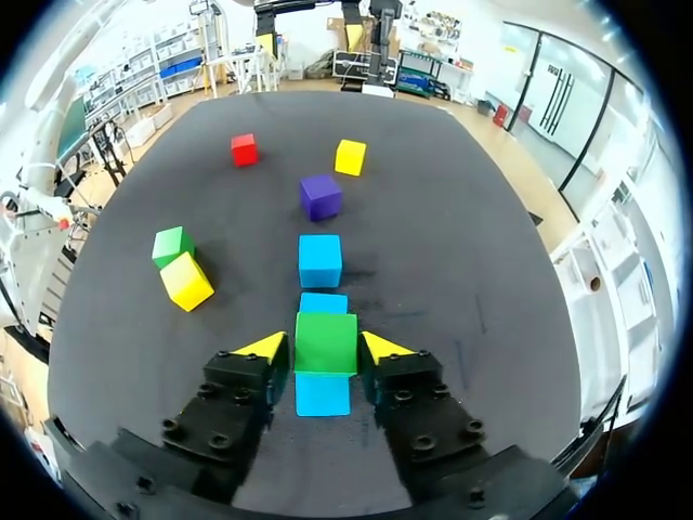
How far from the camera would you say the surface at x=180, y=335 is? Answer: 14.6cm.
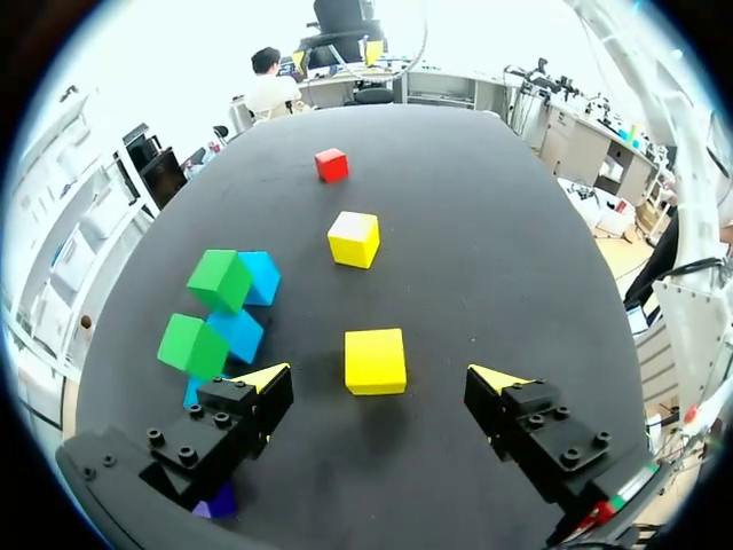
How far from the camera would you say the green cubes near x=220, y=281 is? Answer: 11.8cm.
